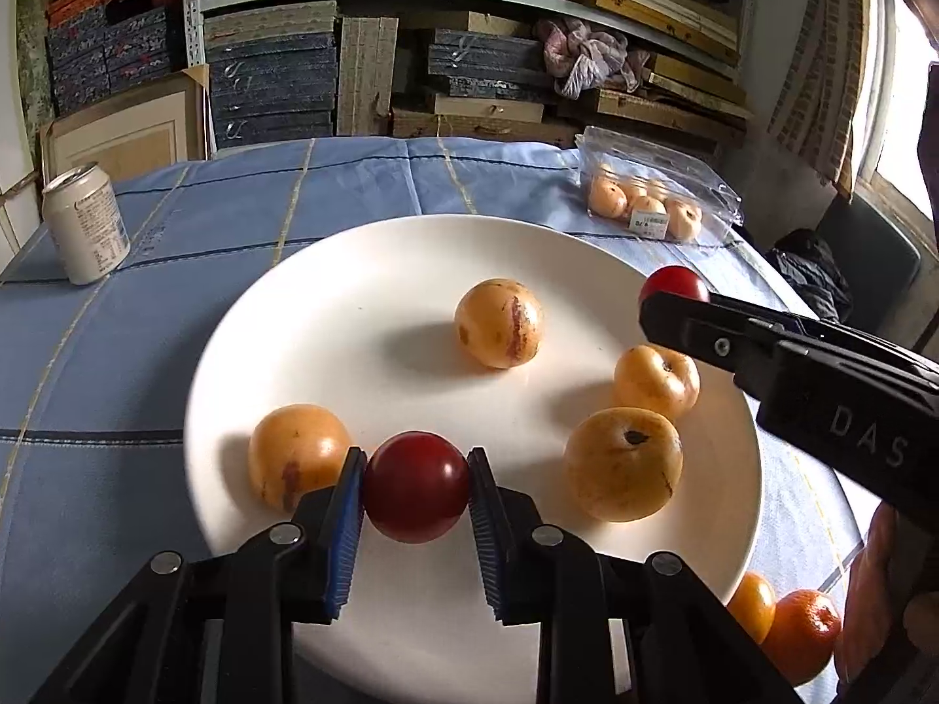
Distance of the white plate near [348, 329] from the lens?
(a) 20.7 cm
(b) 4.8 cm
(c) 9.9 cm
(a)
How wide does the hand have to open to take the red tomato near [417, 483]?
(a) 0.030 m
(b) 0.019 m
(a)
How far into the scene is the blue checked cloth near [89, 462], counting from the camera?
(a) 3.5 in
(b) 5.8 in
(b)
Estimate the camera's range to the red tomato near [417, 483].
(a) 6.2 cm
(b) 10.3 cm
(b)
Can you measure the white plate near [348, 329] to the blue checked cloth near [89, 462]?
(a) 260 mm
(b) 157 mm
(b)
